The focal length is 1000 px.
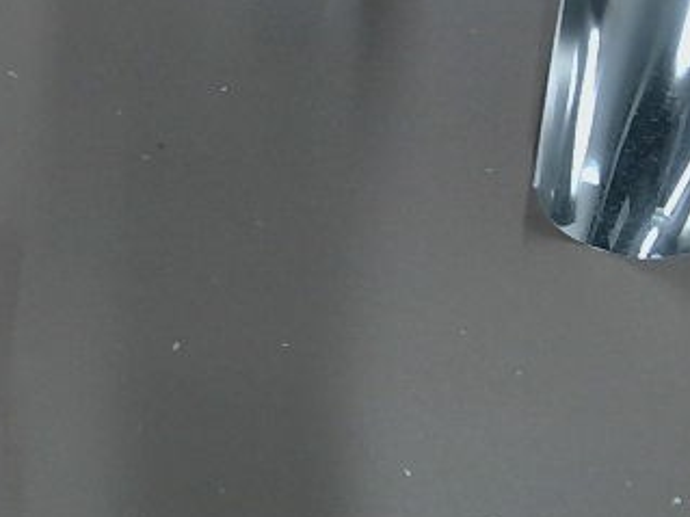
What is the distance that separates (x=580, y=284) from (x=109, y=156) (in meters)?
0.192

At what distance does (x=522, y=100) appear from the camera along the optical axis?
38.6 centimetres

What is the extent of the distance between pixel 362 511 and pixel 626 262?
14.0cm

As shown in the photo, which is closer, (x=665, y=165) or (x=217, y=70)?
(x=665, y=165)

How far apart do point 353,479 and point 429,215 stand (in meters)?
0.107

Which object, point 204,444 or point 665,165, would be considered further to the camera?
point 204,444

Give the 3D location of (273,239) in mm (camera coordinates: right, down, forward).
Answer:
(-28, -8, 394)

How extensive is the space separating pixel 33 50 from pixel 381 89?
141mm

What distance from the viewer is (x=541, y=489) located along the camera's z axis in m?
0.387

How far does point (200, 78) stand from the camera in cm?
39.6

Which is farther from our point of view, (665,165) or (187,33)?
(187,33)

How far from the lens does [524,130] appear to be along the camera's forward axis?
15.21 inches

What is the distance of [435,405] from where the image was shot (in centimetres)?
39.0

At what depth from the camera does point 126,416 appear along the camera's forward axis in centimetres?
40.0

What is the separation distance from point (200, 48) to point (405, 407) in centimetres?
16.3

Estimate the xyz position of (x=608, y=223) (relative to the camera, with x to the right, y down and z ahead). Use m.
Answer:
(0.098, -0.013, 0.371)

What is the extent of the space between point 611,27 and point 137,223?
0.196 meters

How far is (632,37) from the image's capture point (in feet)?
1.165

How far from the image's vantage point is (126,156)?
15.70 inches

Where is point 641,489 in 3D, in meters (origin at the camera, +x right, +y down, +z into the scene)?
(0.113, 0.088, 0.384)

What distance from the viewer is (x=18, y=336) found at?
1.321 feet
